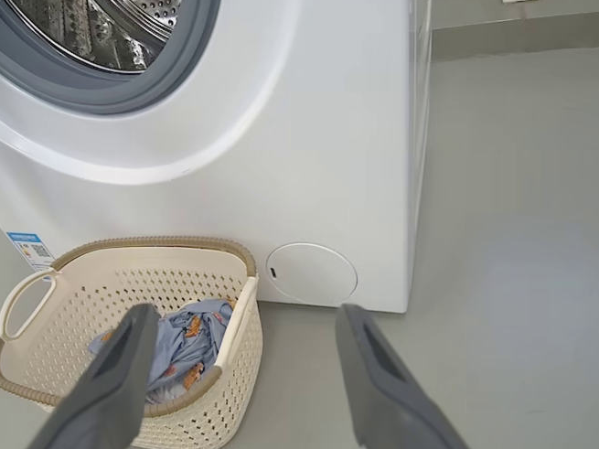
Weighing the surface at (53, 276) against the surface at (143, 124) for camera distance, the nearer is the surface at (143, 124).
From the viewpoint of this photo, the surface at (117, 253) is 56.7 centimeters away.
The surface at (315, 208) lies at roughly 45.9 centimeters from the camera.
